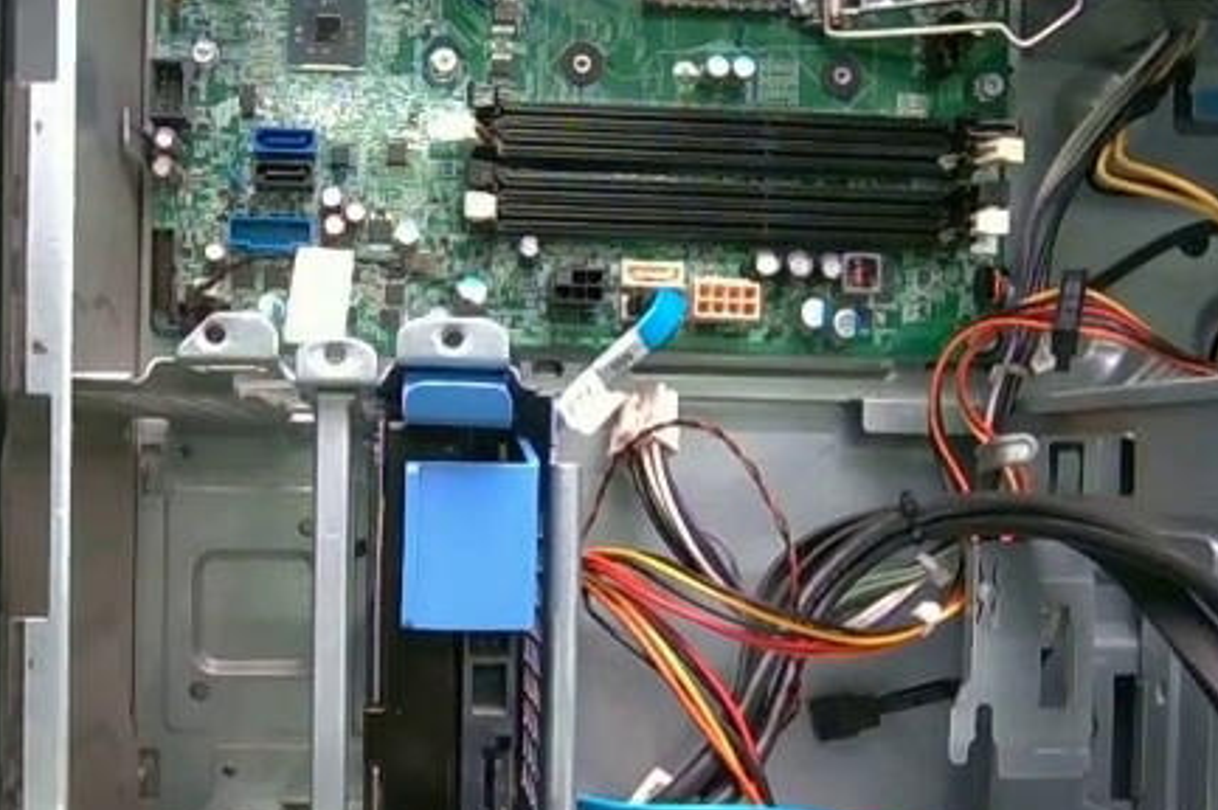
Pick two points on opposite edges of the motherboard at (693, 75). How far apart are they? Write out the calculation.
Actual size ~ 24.5 cm
Edges: (150, 75), (1008, 75)
Apparent size = 1008 - 150 = 858 px
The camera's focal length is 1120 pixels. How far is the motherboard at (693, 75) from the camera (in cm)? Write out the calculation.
Distance = focal length * actual size / apparent size = 1120 * 24.5 / 858 = 32.0 cm
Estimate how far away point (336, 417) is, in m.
0.17
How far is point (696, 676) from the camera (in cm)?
26.8
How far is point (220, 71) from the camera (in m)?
0.31
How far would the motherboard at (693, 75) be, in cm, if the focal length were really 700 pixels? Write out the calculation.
Distance = focal length * actual size / apparent size = 700 * 24.5 / 858 = 20.0 cm
